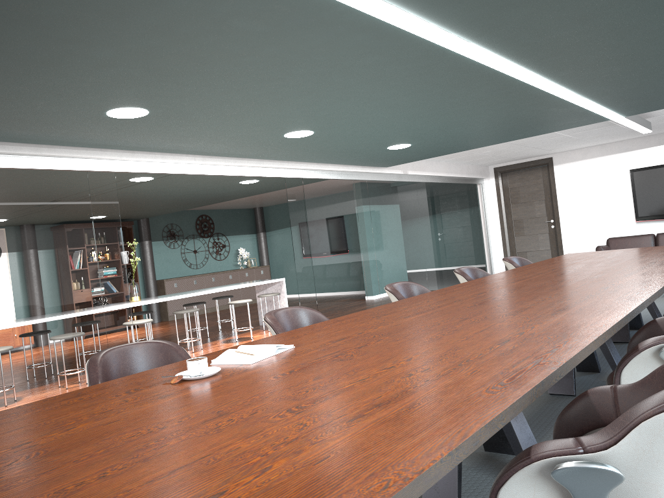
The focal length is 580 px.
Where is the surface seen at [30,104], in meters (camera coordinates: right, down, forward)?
(-1.64, -0.78, 3.13)

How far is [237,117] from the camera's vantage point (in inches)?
156

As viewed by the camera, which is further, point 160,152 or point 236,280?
point 236,280

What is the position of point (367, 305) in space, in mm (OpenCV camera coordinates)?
(451, 704, 7214)

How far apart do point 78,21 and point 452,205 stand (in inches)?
304

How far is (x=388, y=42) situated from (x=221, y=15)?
2.94 ft

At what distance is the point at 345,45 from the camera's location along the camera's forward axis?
2.78 metres

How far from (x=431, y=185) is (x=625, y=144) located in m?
3.14

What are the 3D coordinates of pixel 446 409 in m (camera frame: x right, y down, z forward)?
(0.24, 0.34, 1.20)

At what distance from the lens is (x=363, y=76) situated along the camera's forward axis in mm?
3327

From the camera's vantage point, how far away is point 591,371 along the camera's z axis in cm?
397

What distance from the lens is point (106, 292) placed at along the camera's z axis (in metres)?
4.49

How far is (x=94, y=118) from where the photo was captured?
355cm

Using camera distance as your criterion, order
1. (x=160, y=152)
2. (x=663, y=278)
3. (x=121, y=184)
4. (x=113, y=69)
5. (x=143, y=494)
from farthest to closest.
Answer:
(x=121, y=184) → (x=160, y=152) → (x=663, y=278) → (x=113, y=69) → (x=143, y=494)

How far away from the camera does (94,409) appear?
157cm

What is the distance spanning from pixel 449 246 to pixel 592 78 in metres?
5.18

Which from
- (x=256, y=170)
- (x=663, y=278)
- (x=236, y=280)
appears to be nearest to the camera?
(x=663, y=278)

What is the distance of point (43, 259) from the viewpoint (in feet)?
13.5

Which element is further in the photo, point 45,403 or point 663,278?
point 663,278

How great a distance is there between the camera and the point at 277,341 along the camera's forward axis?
240cm

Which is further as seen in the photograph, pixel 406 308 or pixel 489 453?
pixel 406 308

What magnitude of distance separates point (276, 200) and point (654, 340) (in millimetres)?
11029

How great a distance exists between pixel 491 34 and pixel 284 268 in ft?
36.4
